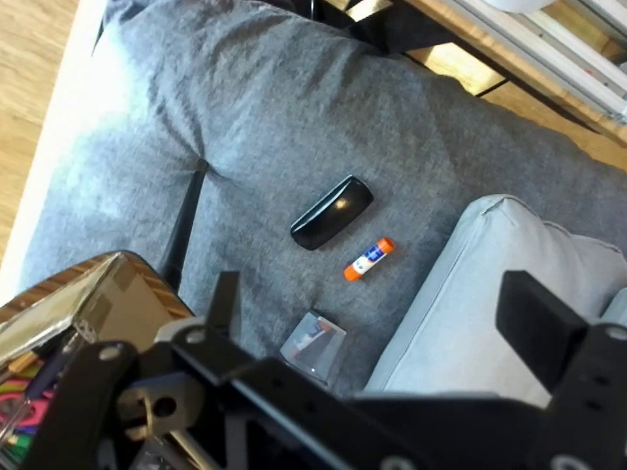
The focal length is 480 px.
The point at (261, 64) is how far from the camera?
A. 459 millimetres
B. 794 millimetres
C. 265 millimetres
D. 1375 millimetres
B
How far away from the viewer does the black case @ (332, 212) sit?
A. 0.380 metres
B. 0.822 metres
B
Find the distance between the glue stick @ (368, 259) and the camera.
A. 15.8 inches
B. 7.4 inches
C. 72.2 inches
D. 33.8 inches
D
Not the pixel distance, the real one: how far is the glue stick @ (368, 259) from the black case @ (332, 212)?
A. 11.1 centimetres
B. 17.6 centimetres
A
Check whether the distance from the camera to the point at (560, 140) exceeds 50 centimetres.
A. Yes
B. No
A
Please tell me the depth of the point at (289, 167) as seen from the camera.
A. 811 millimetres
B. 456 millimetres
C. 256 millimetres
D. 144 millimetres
A
